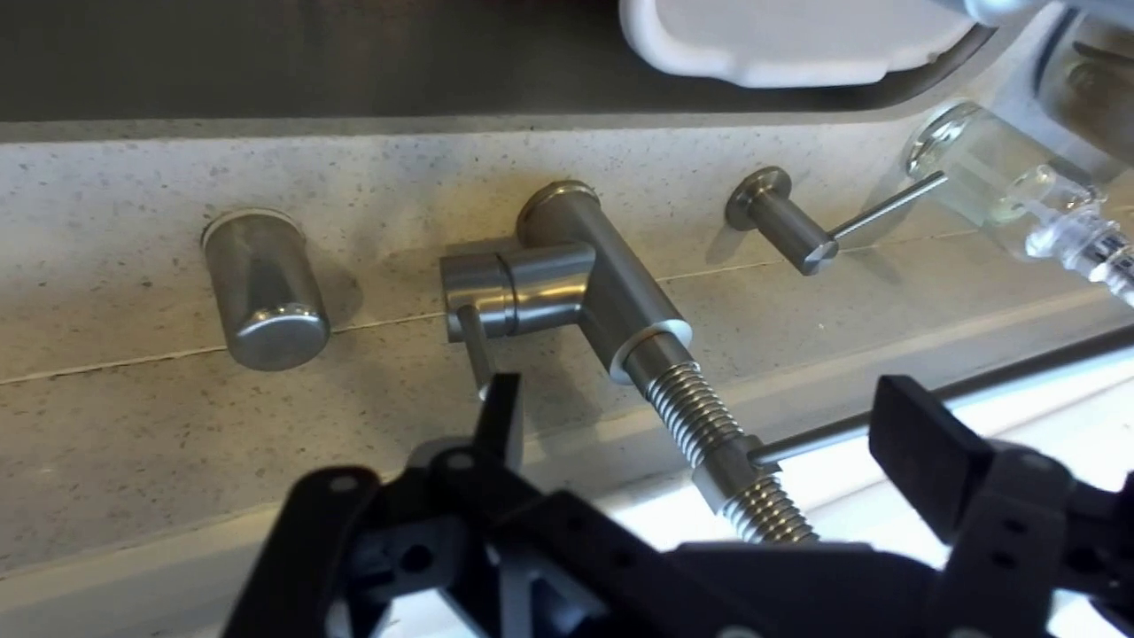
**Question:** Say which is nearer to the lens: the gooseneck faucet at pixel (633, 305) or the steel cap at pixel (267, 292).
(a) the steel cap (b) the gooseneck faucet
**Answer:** a

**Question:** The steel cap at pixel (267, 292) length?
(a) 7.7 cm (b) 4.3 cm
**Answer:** a

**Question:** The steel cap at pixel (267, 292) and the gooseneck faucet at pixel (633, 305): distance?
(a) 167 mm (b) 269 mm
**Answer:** a

